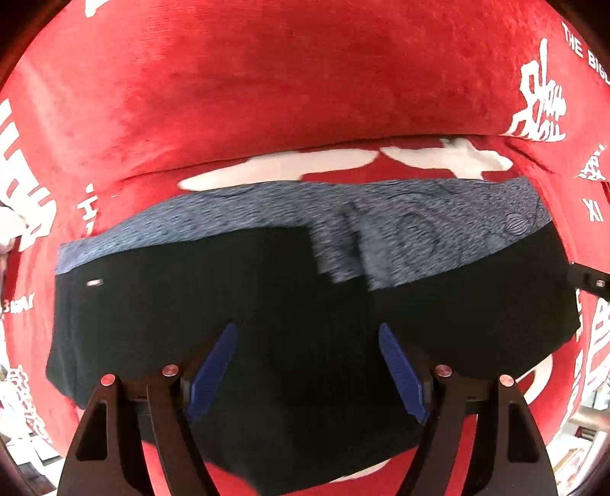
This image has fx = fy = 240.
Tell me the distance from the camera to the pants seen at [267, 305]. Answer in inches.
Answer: 5.6
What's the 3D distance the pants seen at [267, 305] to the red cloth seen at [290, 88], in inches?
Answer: 6.8
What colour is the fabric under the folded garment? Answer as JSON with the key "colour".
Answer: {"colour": "red"}
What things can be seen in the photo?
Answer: A folded dark garment with a patterned band lies on printed fabric, with two pairs of gripper fingers in front of it.
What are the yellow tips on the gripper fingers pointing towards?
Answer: The tips are blue, not yellow; they point towards the dark garment.
